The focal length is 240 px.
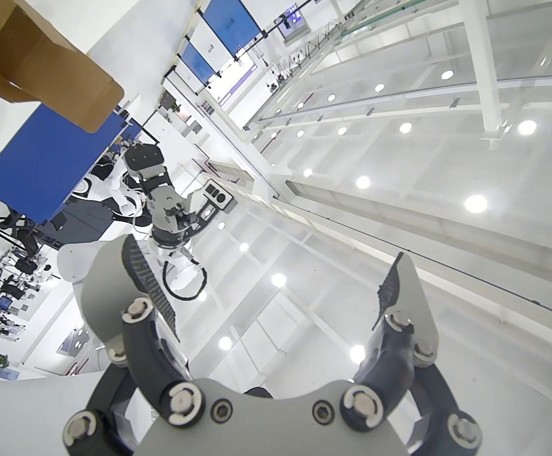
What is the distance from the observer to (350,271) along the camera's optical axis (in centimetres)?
494.0

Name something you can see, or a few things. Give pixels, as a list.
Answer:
- carton [33, 58]

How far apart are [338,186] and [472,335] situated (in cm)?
363.2

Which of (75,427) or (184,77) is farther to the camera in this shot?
(184,77)

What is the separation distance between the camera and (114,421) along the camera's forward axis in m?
0.06

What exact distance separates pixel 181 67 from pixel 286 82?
10.477 feet

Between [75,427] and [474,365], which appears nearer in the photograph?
[75,427]

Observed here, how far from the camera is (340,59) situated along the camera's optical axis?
23.552ft

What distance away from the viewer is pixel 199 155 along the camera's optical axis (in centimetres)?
834.1

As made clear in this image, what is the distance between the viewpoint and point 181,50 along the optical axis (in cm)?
535.5

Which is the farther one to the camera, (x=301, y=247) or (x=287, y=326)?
(x=301, y=247)

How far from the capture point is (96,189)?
7.441ft

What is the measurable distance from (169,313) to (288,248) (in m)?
6.17

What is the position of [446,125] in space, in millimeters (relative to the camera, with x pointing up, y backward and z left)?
(1790, -4218, -2974)

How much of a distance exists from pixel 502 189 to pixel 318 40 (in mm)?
5927

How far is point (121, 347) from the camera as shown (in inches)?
2.96

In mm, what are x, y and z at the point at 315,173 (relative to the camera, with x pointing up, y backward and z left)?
(1407, -6335, -1026)

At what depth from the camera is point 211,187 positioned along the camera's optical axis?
448 millimetres
